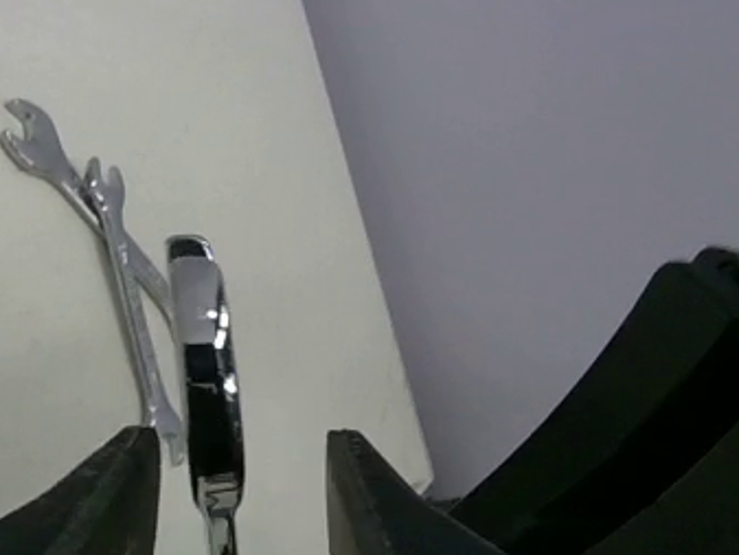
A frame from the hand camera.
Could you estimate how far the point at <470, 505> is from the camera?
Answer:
16.2 centimeters
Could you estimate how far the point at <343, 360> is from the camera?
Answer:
63.0 centimeters
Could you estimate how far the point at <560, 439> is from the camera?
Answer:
16.0 centimeters
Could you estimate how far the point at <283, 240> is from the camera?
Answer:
58.8 centimeters
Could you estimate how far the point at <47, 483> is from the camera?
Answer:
32.6 centimeters
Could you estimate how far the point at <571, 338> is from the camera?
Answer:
73.9 centimeters
